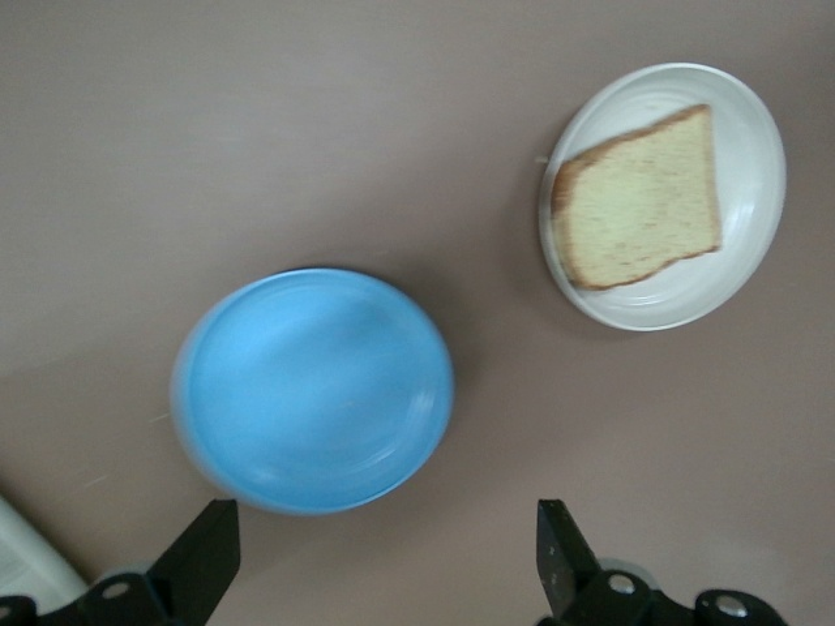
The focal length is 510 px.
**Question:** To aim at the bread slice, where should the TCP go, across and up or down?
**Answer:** right 0.170 m; up 0.131 m

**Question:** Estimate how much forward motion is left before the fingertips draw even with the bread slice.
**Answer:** around 0.228 m

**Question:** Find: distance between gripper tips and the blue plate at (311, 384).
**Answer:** around 0.246 m

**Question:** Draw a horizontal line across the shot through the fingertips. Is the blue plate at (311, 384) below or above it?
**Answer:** above

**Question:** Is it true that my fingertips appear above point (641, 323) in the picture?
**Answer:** no

